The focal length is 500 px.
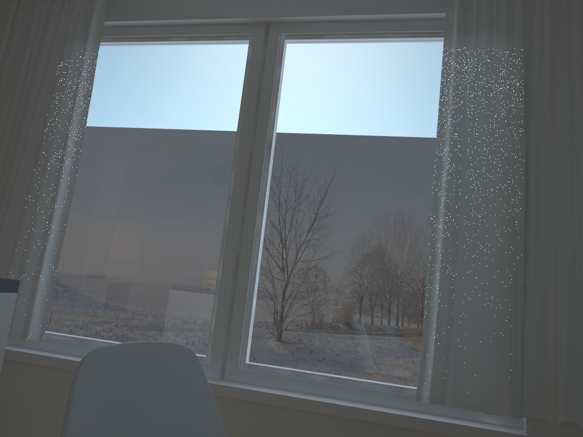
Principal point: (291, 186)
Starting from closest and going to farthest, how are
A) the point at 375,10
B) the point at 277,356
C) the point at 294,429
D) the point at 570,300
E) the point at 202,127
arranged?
the point at 570,300, the point at 294,429, the point at 277,356, the point at 375,10, the point at 202,127

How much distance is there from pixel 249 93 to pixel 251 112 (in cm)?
12

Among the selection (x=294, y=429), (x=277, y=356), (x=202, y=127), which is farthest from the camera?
(x=202, y=127)

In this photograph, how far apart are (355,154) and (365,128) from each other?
0.48ft

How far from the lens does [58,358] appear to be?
2569 millimetres

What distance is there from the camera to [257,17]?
280 centimetres

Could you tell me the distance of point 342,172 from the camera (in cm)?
259

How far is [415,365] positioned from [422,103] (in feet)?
4.19

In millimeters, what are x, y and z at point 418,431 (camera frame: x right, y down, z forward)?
(544, 1052, 2164)

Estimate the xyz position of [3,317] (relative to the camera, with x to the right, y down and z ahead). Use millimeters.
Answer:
(-878, 398, 1537)

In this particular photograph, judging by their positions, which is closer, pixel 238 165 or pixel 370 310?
pixel 370 310

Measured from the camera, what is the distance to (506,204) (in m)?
2.17

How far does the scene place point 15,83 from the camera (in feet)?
9.87

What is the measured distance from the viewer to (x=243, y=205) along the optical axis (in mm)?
2668

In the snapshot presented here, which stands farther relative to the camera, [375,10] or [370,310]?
[375,10]

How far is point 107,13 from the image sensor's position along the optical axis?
3043mm

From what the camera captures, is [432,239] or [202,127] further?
[202,127]

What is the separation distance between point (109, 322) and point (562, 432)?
86.5 inches

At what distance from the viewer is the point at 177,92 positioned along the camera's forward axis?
2.92m

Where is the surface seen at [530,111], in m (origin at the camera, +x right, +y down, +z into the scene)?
(1.09, -0.35, 2.31)

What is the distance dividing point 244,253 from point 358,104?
0.98 m

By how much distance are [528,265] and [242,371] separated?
1399 millimetres

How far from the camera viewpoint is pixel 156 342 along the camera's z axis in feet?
2.92
